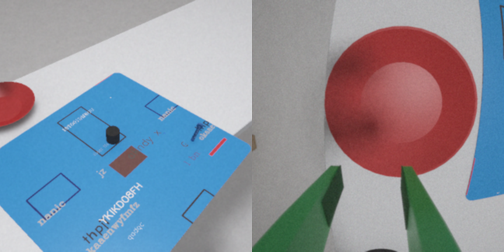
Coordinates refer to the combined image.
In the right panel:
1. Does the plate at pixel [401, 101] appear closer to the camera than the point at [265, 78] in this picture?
Yes.
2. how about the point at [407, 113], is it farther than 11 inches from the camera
No.
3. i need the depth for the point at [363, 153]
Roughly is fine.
0.20 metres, roughly.
